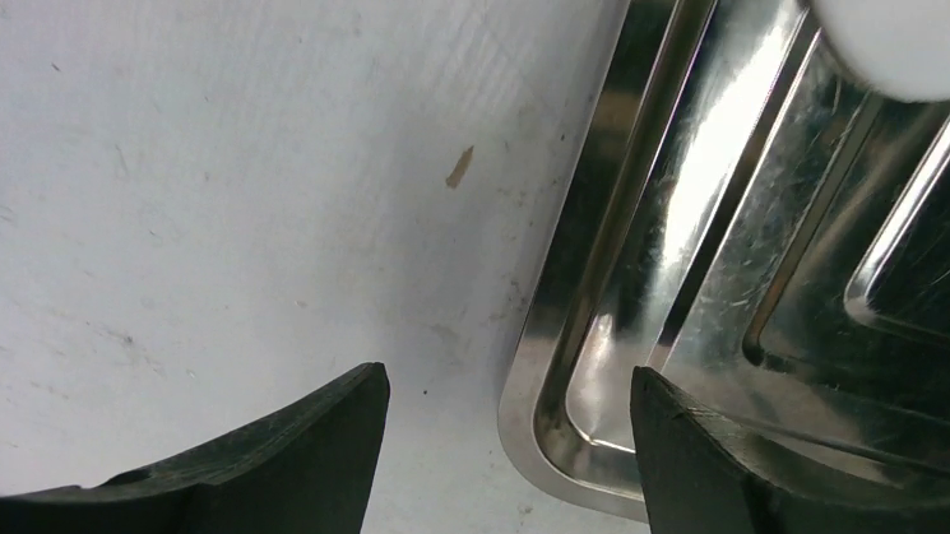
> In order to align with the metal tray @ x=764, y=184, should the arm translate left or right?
Right
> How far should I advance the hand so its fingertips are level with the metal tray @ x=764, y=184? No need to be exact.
4 centimetres
